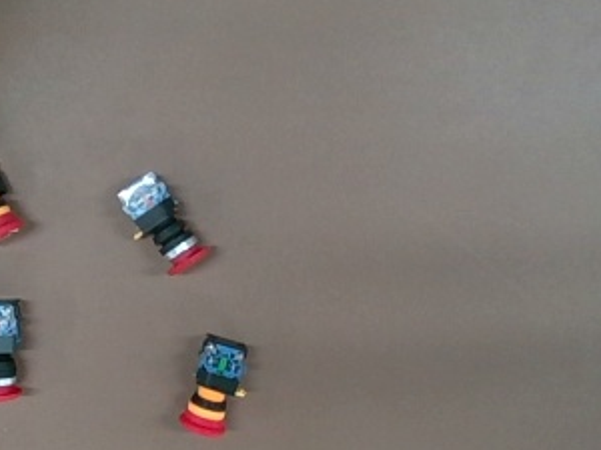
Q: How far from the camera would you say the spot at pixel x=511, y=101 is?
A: The range from the camera to the spot at pixel x=511, y=101 is 65.0 centimeters.
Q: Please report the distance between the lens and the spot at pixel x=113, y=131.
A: The camera sees the spot at pixel x=113, y=131 at a depth of 60.3 centimeters.
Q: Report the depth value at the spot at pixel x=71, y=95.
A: The camera is separated from the spot at pixel x=71, y=95 by 59.5 centimeters.
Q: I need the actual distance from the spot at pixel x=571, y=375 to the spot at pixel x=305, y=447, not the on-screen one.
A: Measured point to point, the spot at pixel x=571, y=375 and the spot at pixel x=305, y=447 are 23.1 centimeters apart.
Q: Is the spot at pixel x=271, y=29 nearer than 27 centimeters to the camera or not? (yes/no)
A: no
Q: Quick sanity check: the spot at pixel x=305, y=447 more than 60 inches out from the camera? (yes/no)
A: no
